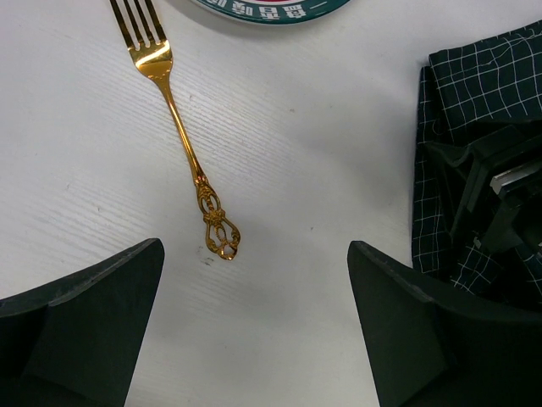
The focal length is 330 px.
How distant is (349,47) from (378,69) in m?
0.03

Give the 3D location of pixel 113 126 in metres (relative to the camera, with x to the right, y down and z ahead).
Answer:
(-0.104, -0.056, 0.224)

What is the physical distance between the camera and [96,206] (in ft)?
0.75

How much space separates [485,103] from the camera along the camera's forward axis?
0.28 metres

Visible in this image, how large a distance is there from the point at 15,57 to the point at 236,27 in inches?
5.66

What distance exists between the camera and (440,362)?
73mm

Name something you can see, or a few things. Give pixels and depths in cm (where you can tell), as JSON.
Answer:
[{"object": "gold fork", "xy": [174, 119], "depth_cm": 23.0}, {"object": "round green-rimmed plate", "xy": [279, 7]}]

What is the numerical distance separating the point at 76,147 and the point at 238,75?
122 mm

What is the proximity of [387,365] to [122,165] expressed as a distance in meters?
0.20

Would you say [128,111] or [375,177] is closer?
[128,111]

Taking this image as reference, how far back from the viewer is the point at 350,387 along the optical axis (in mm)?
290

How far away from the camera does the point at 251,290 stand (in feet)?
0.85

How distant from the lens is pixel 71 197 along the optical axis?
0.732ft

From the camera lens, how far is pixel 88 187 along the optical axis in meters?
0.23

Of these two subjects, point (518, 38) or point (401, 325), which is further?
point (518, 38)

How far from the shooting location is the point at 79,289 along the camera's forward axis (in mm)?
87

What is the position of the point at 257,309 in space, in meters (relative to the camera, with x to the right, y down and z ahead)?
(-0.008, 0.080, 0.262)

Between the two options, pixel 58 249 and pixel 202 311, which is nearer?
pixel 58 249
